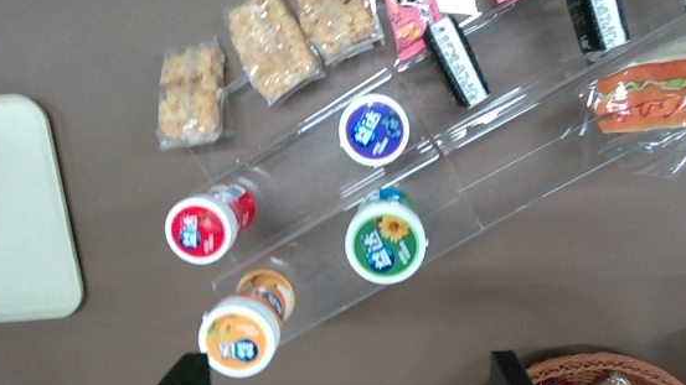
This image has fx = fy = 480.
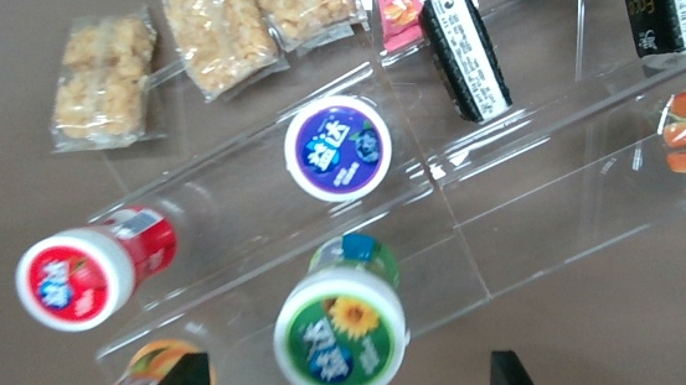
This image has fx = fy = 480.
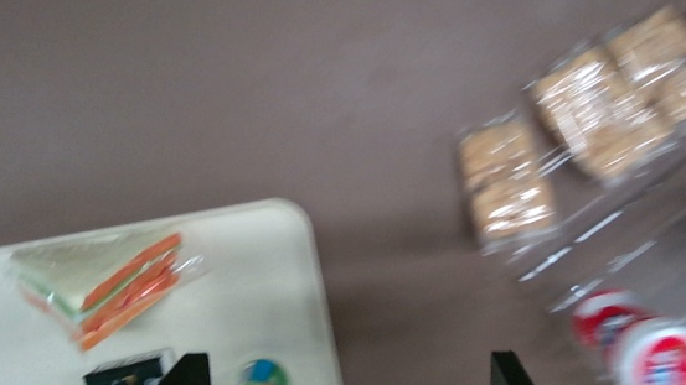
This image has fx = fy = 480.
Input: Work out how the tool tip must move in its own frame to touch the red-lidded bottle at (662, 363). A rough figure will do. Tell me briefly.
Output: Head 18 centimetres right, 7 centimetres down and 13 centimetres forward.
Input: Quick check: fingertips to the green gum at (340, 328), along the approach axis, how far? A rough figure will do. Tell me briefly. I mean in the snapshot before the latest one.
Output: Approximately 4 centimetres.
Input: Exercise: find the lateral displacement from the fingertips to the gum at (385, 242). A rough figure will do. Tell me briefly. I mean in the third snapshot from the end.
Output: Looks like 1 centimetre right.
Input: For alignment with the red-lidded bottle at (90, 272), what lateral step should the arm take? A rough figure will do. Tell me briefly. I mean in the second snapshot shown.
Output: 15 centimetres left or so.
